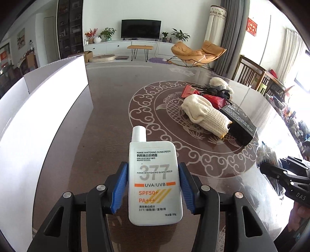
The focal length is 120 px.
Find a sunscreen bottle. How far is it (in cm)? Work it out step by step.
Pixel: (154, 186)
Endpoints: (127, 176), (179, 175)
Apparent span = sqrt((179 - 127)^2 + (176 - 175)^2) = 52 px
Real span: about 4.8 cm
Distance from the camera = focal length * real span / apparent span = 120 * 4.8 / 52 = 11.1 cm
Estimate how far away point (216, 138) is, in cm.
22.4
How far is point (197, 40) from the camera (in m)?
2.04
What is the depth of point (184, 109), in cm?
23.8
